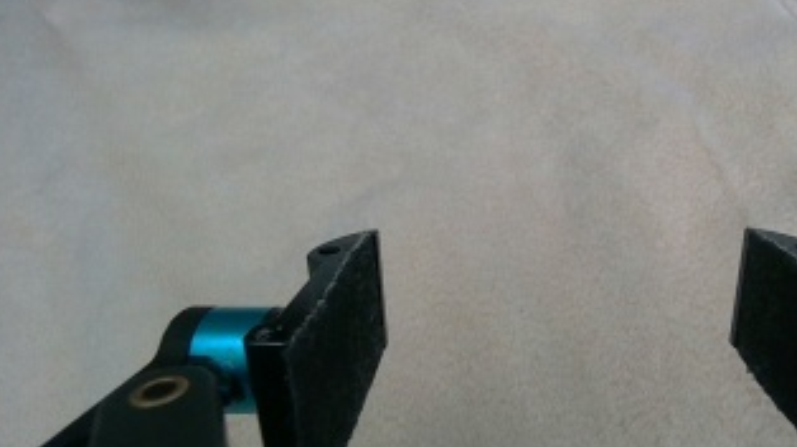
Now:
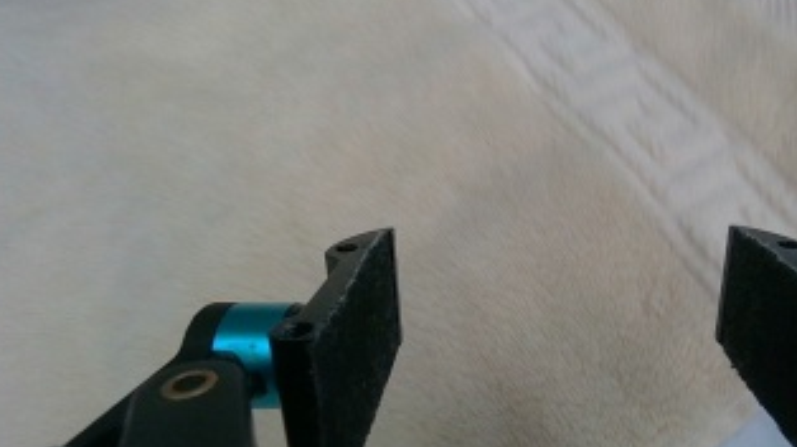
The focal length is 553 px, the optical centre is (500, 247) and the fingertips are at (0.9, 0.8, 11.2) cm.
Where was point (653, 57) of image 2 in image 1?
out of view
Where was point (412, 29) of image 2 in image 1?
[747, 21]
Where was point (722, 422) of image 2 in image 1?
out of view
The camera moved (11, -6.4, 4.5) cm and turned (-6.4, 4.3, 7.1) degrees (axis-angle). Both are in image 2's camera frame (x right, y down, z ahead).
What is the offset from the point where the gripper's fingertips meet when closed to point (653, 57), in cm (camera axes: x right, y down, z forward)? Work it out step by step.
Same point in image 1: out of view, so can't triangulate
Estimated depth ≈ 19.1 cm
Right of the camera = (x - centre x) × depth / focal length = (653 - 500) × 19.1 / 553 = 5.3 cm
Down from the camera = (y - centre y) × depth / focal length = (57 - 247) × 19.1 / 553 = -6.6 cm
Offset = (right, down, depth) - fingertips = (5.3, -6.6, 19.1) - (0.9, 0.8, 11.2) = (4.4, -7.4, 7.9) cm
Between the fingers? no
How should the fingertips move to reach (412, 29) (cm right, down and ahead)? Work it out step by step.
Same point in image 1: (747, 21)
Lens distortion: small
Without the rotation = (747, 21) rotated by (6.4, -4.3, -7.1) degrees = (677, -75)
Shift in x = 677 - 412 = 265 px
Pixels from centre = 677 - 500 = 177 px
Depth = (focal length × move right - pixels from centre × move ahead) / shift = (553 × 11 - 177 × 4.5) / 265 = (6083 - 796.5) / 265 = 5286.5 / 265 = 19.9 cm
Right of the camera = (x - centre x) × depth / focal length = (412 - 500) × 19.9 / 553 = -3.2 cm
Down from the camera = (y - centre y) × depth / focal length = (29 - 247) × 19.9 / 553 = -7.8 cm
Offset = (right, down, depth) - fingertips = (-3.2, -7.8, 19.9) - (0.9, 0.8, 11.2) = (-4.1, -8.6, 8.7) cm
Between the fingers? no
